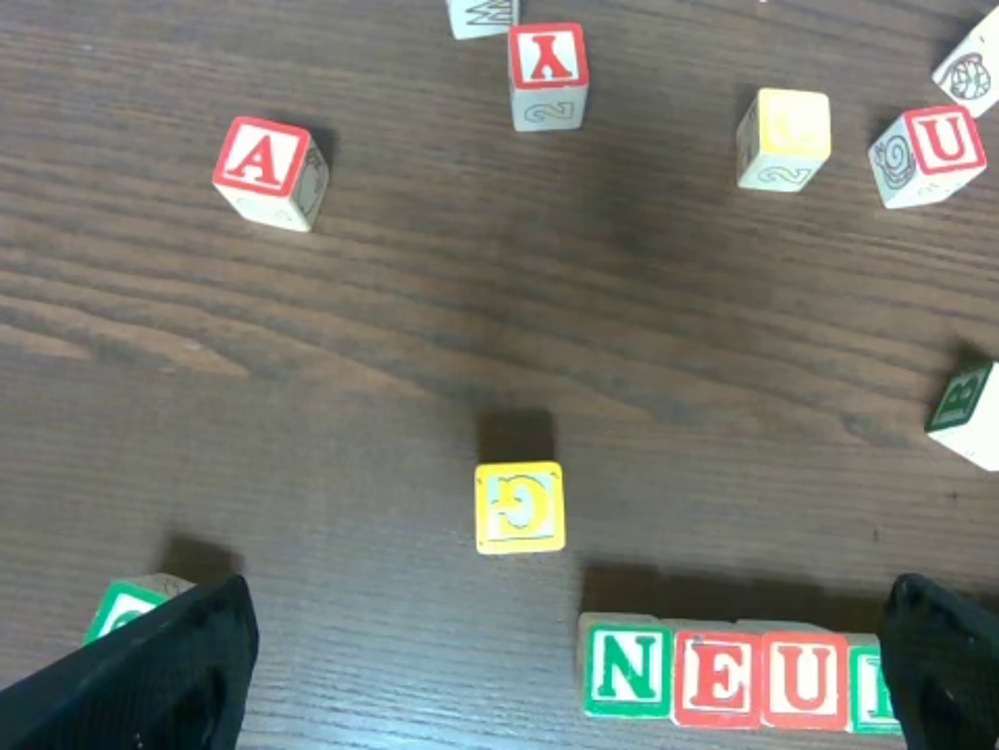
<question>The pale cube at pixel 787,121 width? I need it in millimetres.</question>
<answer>About 37 millimetres.</answer>
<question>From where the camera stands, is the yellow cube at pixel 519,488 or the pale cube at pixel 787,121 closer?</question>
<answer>The yellow cube.</answer>
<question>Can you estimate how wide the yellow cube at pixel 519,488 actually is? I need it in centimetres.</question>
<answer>About 2.9 centimetres.</answer>
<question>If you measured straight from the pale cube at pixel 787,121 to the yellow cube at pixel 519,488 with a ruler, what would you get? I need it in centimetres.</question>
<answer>About 18.2 centimetres.</answer>
